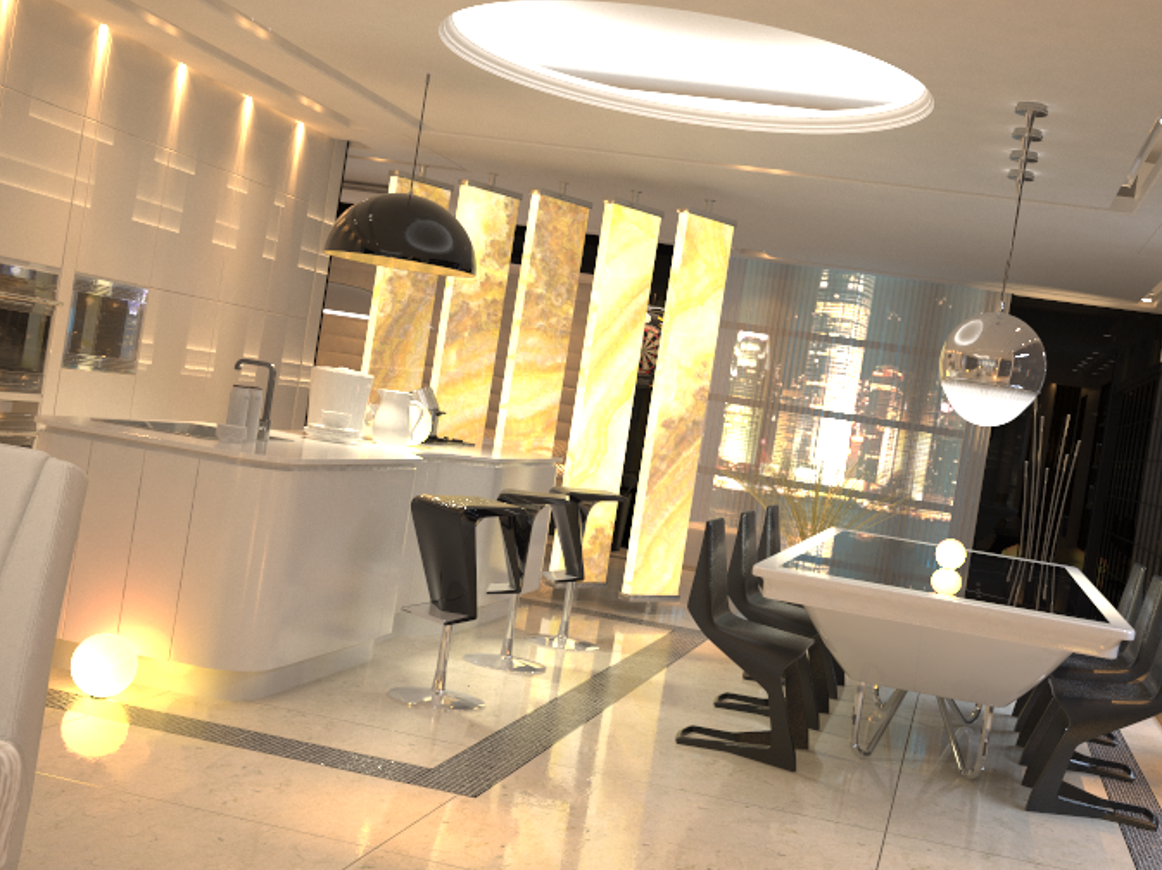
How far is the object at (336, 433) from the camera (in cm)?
678.0
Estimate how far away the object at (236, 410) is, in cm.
572.7
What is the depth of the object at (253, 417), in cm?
583.1
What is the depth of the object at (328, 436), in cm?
678.0
